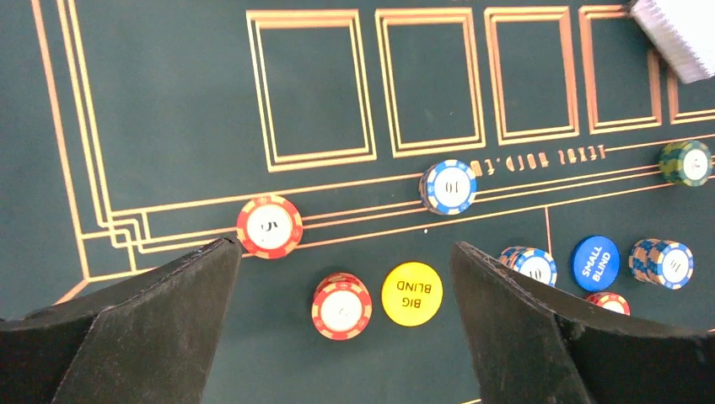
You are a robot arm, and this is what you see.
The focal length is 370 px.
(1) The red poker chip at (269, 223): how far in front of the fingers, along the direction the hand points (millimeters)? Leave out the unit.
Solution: 55
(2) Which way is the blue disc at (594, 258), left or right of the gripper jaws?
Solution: right
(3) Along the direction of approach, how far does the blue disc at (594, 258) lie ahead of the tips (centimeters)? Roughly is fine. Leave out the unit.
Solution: 8
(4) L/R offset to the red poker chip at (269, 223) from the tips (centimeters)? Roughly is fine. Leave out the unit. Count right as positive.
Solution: -5
